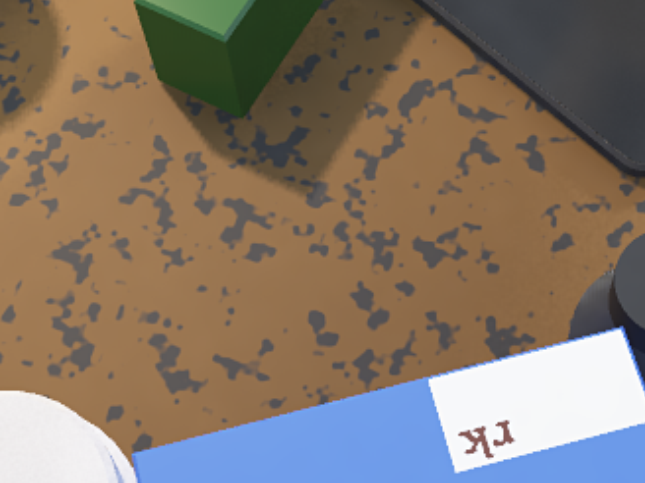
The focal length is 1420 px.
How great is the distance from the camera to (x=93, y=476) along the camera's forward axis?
1.138 ft

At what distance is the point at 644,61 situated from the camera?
1.616 ft

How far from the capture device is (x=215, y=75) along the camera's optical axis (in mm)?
484

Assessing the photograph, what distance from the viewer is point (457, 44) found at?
0.511 metres

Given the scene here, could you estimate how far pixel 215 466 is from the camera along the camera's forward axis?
273 millimetres

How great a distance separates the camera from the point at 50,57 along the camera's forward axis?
20.48 inches

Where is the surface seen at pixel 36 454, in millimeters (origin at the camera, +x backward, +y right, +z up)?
(-351, -70, -52)

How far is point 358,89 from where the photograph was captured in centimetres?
50.5

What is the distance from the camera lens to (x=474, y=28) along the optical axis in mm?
504

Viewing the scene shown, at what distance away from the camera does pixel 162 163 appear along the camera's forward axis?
19.56 inches
